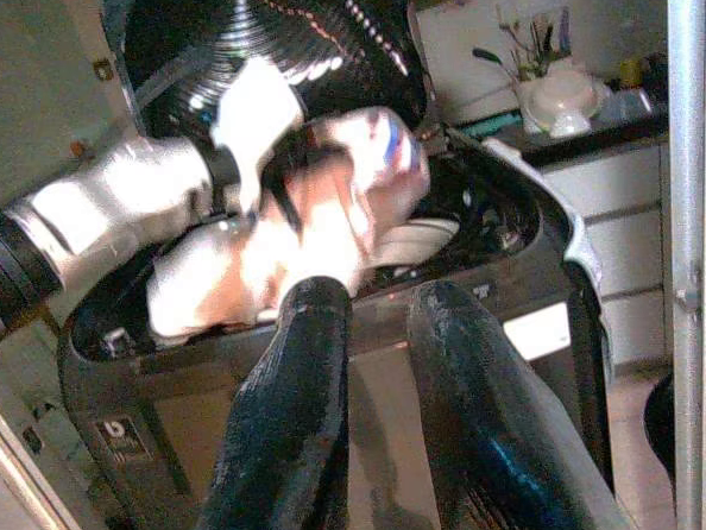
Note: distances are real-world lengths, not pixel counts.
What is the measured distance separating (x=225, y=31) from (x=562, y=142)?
2.913 feet

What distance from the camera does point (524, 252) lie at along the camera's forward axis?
44.8cm

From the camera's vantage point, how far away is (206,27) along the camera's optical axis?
74.0 centimetres

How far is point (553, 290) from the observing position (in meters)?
0.445

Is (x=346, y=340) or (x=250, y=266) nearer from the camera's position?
(x=346, y=340)

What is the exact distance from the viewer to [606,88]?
1.346 m

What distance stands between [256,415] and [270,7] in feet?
2.590

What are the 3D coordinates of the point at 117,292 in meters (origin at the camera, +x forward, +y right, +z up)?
(0.597, -0.296, -0.035)

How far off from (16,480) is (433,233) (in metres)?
0.620

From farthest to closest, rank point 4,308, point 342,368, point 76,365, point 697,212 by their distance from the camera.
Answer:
point 76,365, point 697,212, point 4,308, point 342,368

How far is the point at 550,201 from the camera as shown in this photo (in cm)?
50.3

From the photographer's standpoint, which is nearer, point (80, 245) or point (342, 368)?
point (342, 368)

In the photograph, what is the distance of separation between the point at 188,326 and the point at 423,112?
1.670 ft

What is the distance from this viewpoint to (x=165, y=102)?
0.766 m

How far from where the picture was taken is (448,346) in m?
0.075

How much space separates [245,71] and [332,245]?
0.541ft

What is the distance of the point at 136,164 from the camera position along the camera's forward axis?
32.4 cm

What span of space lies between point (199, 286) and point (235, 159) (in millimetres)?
168

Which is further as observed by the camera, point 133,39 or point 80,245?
point 133,39

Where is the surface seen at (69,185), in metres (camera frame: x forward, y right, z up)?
(0.301, -0.180, 0.050)

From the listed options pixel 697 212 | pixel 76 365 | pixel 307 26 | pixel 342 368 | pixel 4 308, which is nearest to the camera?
pixel 342 368

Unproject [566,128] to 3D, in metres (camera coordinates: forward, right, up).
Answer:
(1.263, 0.557, 0.356)

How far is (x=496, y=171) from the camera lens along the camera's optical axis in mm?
606
